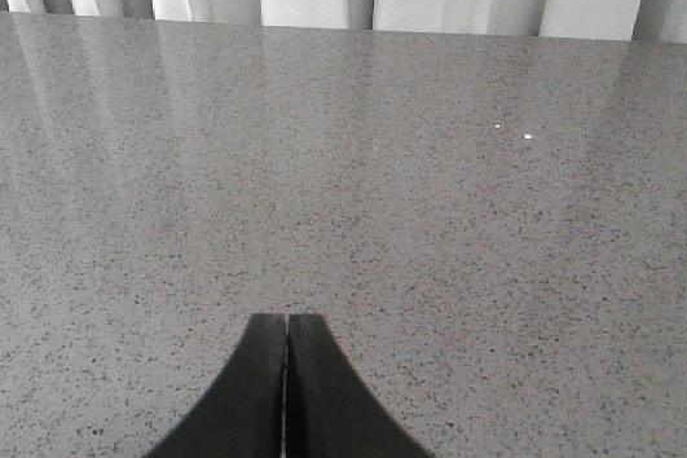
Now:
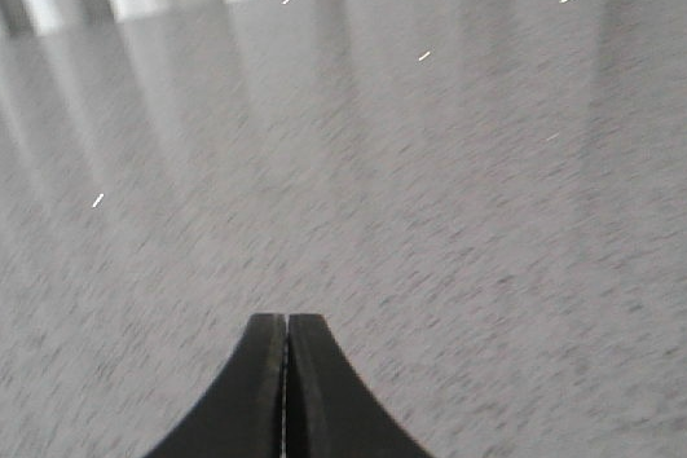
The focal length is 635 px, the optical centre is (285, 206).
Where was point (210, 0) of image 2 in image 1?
[245, 23]
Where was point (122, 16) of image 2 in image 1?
[157, 18]
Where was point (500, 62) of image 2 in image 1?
[499, 201]
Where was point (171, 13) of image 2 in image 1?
[205, 25]
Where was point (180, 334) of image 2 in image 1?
hidden
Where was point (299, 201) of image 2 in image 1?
hidden
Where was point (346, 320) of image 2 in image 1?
out of view
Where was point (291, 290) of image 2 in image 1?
hidden
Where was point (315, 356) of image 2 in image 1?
on the gripper
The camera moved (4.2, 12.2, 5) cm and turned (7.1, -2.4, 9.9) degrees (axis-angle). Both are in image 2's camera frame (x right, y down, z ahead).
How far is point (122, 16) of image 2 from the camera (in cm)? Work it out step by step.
Same point in image 1: (157, 18)
Lens distortion: small
Corrected for the turn = (157, 18) rotated by (-7.1, 2.4, -9.9) degrees = (165, 123)
Parallax in y = 123 - 16 = 107 px
Pixels from centre = 123 - 206 = -83 px
Depth = (focal length * move down - pixels from centre * move ahead) / parallax = (635 * 12.2 - (-83) * 5) / 107 = (7747 - (-415)) / 107 = 8162 / 107 = 76.3 cm
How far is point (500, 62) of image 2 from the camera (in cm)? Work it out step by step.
Same point in image 1: (499, 201)
Lens distortion: small
Corrected for the turn = (499, 201) rotated by (-7.1, 2.4, -9.9) degrees = (532, 240)
Parallax in y = 240 - 62 = 178 px
Pixels from centre = 240 - 206 = 34 px
Depth = (focal length * move down - pixels from centre * move ahead) / parallax = (635 * 12.2 - 34 * 5) / 178 = (7747 - 170) / 178 = 7577 / 178 = 42.6 cm
